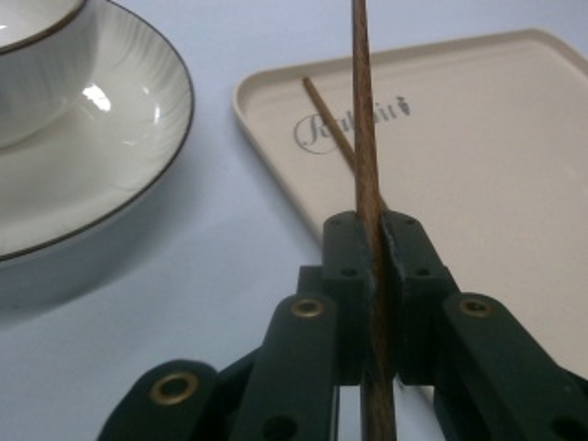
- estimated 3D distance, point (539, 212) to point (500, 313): 233mm
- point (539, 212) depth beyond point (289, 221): 44mm
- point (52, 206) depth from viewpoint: 181mm
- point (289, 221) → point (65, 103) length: 110mm
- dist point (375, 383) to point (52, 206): 163mm
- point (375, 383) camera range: 76mm
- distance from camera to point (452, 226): 229mm
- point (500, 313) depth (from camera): 63mm
